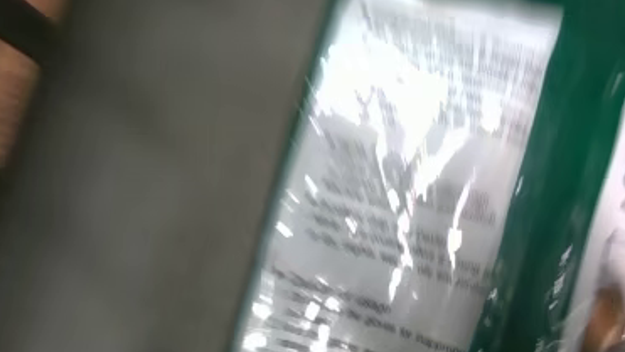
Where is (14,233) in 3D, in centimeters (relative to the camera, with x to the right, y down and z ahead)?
(-7.7, 1.5, 14.4)

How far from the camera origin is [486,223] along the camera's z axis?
0.452 feet

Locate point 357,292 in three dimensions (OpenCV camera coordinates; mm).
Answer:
(12, 30, 137)

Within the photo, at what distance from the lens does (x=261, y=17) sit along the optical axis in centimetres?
14.7

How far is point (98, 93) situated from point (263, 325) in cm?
7.4

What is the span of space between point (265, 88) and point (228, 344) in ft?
0.218

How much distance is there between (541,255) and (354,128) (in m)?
0.058

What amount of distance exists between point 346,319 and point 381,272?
15 millimetres

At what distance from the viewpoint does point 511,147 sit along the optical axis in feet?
0.458

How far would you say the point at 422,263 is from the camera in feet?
0.451

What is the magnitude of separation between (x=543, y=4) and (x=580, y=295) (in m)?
0.077

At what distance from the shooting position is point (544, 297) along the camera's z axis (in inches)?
5.30

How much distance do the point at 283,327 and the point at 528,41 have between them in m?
0.098

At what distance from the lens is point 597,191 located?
0.137 m

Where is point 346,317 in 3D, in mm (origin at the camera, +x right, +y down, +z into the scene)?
(9, 36, 137)

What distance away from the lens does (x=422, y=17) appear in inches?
5.69

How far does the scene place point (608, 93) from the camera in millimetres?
140

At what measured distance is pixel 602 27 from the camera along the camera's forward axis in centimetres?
14.2
